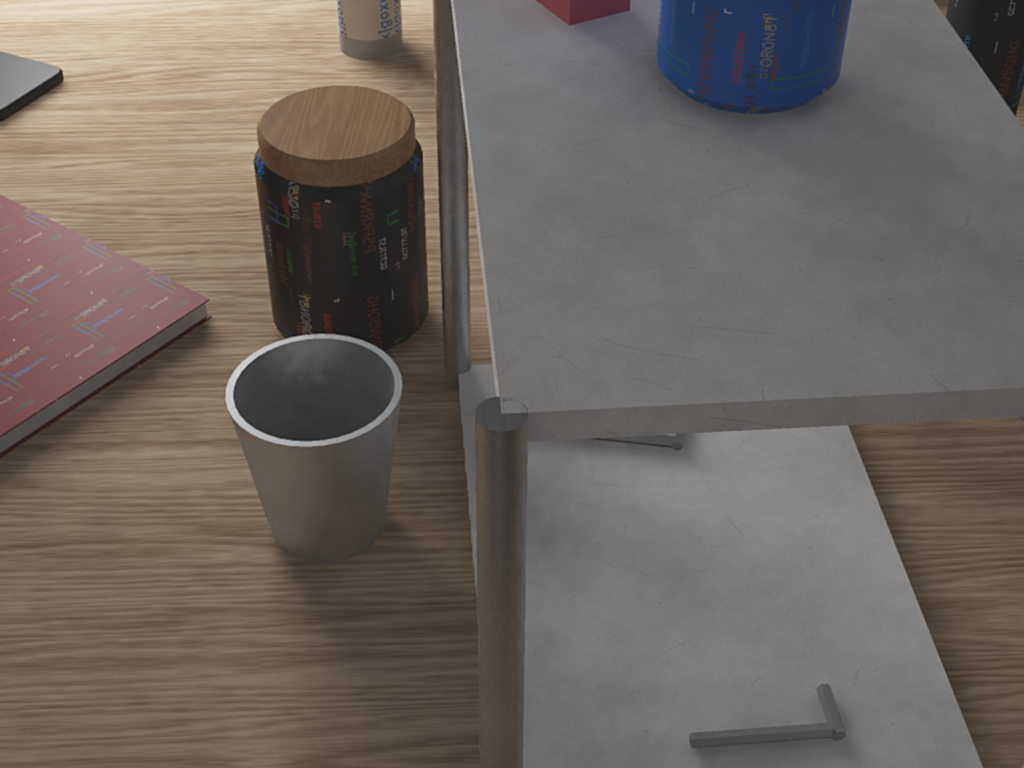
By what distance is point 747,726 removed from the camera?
0.562 m

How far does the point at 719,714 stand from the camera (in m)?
0.566

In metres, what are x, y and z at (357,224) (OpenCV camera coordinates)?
(-0.074, -0.076, 0.695)

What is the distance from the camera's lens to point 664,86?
506mm

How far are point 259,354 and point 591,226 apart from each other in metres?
0.235

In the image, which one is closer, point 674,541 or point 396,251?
point 674,541

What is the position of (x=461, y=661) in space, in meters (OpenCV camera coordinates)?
(-0.021, 0.115, 0.599)

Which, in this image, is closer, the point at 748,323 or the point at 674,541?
the point at 748,323

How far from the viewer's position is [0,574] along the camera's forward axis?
0.635 m

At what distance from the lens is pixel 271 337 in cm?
76.6

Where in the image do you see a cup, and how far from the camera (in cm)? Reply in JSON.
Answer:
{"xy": [325, 477], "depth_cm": 59.8}

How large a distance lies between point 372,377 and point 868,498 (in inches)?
9.10

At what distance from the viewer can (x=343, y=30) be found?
100.3 cm

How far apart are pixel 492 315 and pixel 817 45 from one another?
6.16 inches

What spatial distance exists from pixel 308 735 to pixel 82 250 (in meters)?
0.355

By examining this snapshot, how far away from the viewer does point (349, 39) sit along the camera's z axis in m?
1.003

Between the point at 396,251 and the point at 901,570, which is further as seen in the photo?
the point at 396,251

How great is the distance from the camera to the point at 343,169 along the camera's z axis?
0.679 metres

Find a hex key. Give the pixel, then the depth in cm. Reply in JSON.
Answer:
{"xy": [779, 732], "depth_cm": 55.3}
